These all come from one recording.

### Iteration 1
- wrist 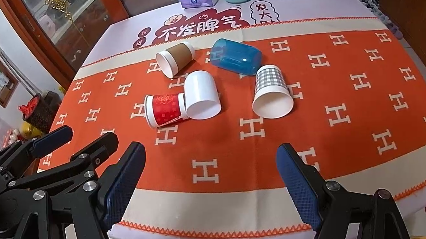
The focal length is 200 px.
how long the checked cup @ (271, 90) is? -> 10.1 centimeters or so.
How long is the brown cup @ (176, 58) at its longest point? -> It measures roughly 10.0 centimeters.
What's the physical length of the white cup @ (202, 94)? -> That's around 10.2 centimeters.

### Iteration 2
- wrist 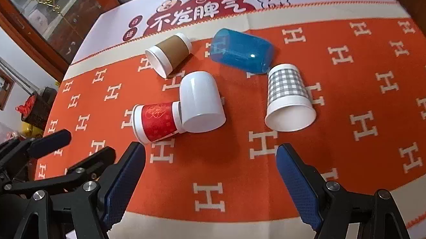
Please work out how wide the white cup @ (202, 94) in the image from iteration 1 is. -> Maybe 6.6 centimeters.
